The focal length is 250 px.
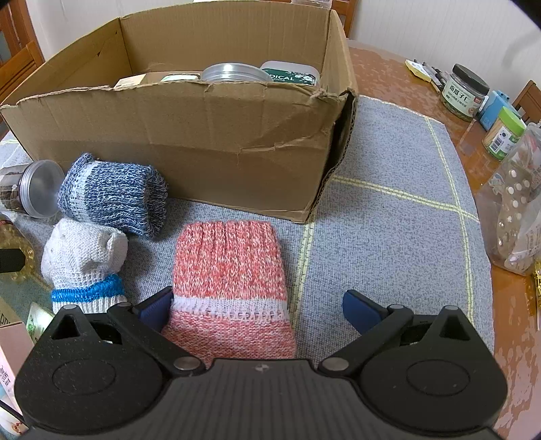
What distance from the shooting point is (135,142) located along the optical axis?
12.5 cm

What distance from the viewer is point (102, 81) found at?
241 mm

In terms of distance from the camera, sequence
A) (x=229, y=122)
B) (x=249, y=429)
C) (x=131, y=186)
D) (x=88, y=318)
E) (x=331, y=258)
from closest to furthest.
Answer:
(x=249, y=429) → (x=88, y=318) → (x=229, y=122) → (x=131, y=186) → (x=331, y=258)

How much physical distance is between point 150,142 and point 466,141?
389mm

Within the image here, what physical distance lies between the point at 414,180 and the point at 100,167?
0.839ft

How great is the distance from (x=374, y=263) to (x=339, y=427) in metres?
0.143

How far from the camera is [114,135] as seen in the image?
122 mm

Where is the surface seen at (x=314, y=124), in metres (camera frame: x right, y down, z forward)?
(0.022, -0.046, 0.099)

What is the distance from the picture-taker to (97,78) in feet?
0.753

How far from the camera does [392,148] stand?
0.223 m

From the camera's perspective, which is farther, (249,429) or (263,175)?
(263,175)

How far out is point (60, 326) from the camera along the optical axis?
0.203 ft

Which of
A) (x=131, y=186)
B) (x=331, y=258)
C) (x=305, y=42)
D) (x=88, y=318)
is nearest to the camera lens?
(x=88, y=318)

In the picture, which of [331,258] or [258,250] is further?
[331,258]

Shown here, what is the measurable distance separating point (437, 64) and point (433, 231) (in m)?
1.098

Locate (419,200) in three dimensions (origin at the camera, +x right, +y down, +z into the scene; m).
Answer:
(0.140, -0.028, 0.191)

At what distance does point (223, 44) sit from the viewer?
0.814ft

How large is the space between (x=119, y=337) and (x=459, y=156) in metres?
0.365

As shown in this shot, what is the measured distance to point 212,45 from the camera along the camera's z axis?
0.251m

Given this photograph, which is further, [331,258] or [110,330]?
[331,258]

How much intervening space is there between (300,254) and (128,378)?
0.442 feet

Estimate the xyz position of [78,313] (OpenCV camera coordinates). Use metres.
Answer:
(-0.067, 0.030, 0.071)

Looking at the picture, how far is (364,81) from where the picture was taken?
302 mm
